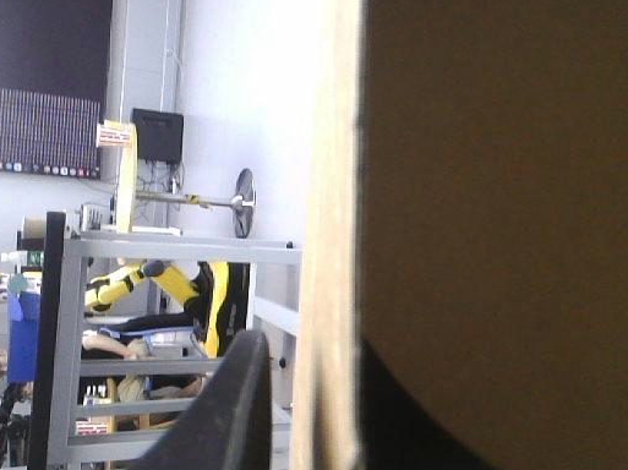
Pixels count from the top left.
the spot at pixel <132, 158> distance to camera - 3.17m.
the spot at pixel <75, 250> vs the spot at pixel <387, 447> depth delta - 1.52m.
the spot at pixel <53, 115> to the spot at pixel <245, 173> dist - 2.56m.
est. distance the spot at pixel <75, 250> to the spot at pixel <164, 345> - 2.49m.
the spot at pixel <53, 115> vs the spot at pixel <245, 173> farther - The spot at pixel <53, 115>.
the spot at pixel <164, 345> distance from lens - 3.97m.
